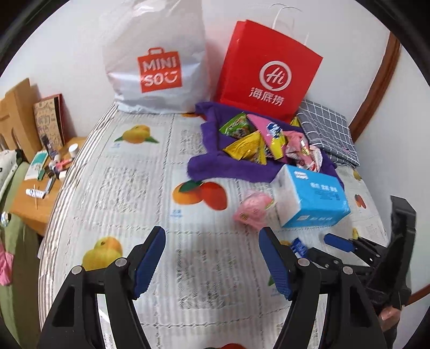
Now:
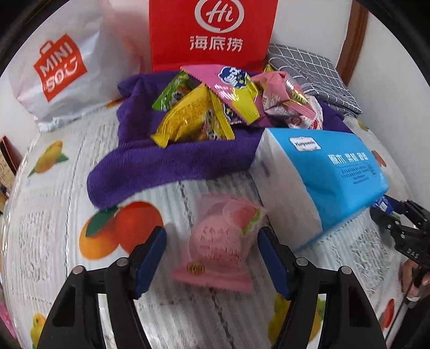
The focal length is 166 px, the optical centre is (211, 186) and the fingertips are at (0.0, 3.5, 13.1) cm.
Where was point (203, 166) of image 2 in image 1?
[250, 174]
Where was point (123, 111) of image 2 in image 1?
[207, 129]
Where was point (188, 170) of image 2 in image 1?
[243, 174]
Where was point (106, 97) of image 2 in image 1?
[184, 108]
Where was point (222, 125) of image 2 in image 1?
[261, 155]
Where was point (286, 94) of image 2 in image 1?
[299, 148]
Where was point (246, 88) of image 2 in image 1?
[279, 139]
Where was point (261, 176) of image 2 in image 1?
[277, 186]
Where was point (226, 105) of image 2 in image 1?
[266, 145]
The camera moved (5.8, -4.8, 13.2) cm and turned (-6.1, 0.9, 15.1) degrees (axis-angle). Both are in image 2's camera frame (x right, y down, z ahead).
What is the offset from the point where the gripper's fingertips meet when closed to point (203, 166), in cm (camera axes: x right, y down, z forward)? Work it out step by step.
Match in image 1: (250, 174)
Lens distortion: small
Without the rotation = (250, 174) rotated by (6.1, -0.9, -15.1) degrees = (241, 147)
Disparity in x = 241 - 203 = 38 px
Pixels from centre = 241 - 211 = 30 px
Depth = (focal length * move right - pixels from centre * move ahead) / disparity = (166 * 5.8 - 30 * 13.2) / 38 = (962.8 - 396) / 38 = 566.8 / 38 = 14.9 cm
Right of the camera = (x - centre x) * depth / focal length = (203 - 211) * 14.9 / 166 = -0.7 cm
Down from the camera = (y - centre y) * depth / focal length = (166 - 186) * 14.9 / 166 = -1.8 cm
From the fingertips = (right, down, depth) - fingertips = (-0.7, -1.8, 14.9) - (0.0, 3.5, 13.1) = (-0.7, -5.3, 1.8) cm
Would closing now pinch that exact spot? no
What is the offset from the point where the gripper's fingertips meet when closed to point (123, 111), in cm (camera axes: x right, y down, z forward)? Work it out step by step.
Match in image 1: (207, 129)
Lens distortion: too large to triangulate
Depth ~ 15.8 cm
Right of the camera ~ -10.3 cm
Down from the camera ~ -8.8 cm
From the fingertips = (right, down, depth) - fingertips = (-10.3, -8.8, 15.8) - (0.0, 3.5, 13.1) = (-10.3, -12.3, 2.7) cm
Would closing now pinch that exact spot? no
